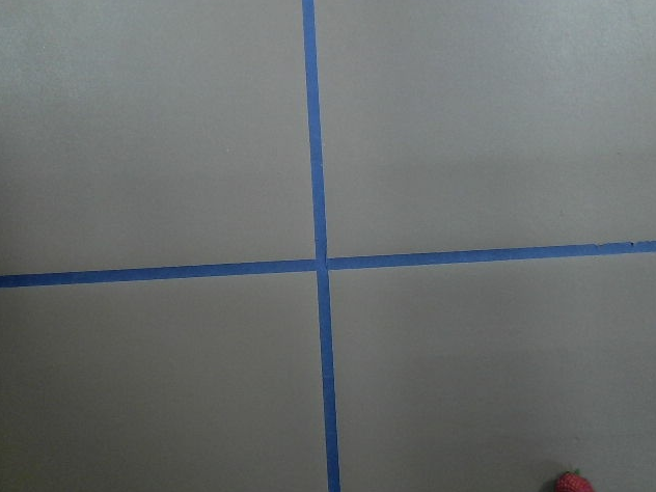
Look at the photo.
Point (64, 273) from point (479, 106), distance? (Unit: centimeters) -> 37.8 cm.
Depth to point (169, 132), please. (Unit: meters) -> 0.409 m.
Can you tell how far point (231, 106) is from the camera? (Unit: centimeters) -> 41.1 cm.
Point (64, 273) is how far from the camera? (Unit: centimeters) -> 40.4 cm.
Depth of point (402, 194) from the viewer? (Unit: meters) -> 0.411 m.
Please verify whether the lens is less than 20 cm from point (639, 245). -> No.
